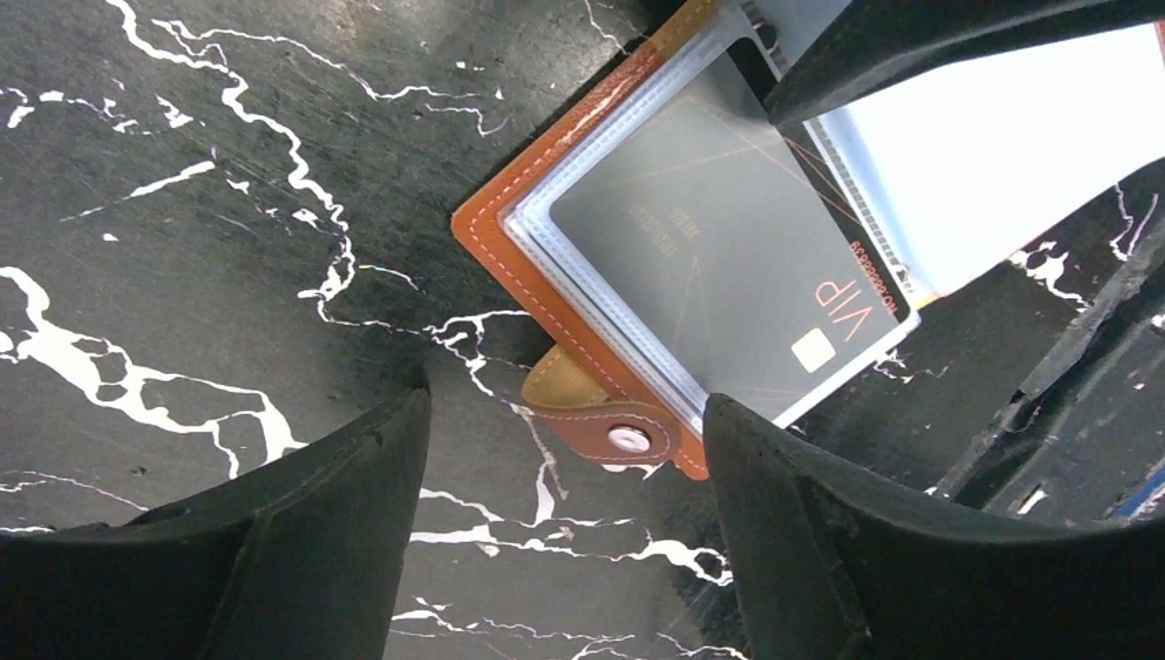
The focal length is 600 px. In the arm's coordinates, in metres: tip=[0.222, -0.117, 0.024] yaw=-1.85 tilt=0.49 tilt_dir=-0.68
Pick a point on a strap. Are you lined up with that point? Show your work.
Strap: pixel (617, 432)
Spot straight below the gripper: (562, 406)
Gap right in the image ≈ 0.008 m
Gap up in the image ≈ 0.006 m, after correcting for the viewing angle (in raw pixels, the point is below the landing spot)
Image right, in the arm's axes = (cos(yaw), sin(yaw)) = (cos(-1.85), sin(-1.85)) = (-0.276, -0.961)
Image up, in the arm's axes = (-sin(yaw), cos(yaw)) = (0.961, -0.276)
Move = gap right · image right + gap up · image up = 0.008 · (-0.276, -0.961) + 0.006 · (0.961, -0.276) = (0.004, -0.009) m
Goal = tip + move = (0.222, -0.117) + (0.004, -0.009) = (0.226, -0.126) m
Length of the move = √(0.004² + (-0.009)²) = 0.010 m
Lined up (within 0.02 m)? 0.010 < 0.02, so yes
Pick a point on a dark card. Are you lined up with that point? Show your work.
Dark card: pixel (709, 220)
Spot straight below the gripper: (562, 406)
Gap right in the image ≈ 0.033 m
Gap up in the image ≈ 0.046 m
Image right, in the arm's axes = (cos(yaw), sin(yaw)) = (cos(-1.85), sin(-1.85)) = (-0.276, -0.961)
Image up, in the arm's axes = (-sin(yaw), cos(yaw)) = (0.961, -0.276)
Move = gap right · image right + gap up · image up = 0.033 · (-0.276, -0.961) + 0.046 · (0.961, -0.276) = (0.035, -0.044) m
Goal = tip + move = (0.222, -0.117) + (0.035, -0.044) = (0.257, -0.161) m
Length of the move = √(0.035² + (-0.044)²) = 0.056 m
Lined up (within 0.02 m)? 0.056 ≥ 0.02, so no
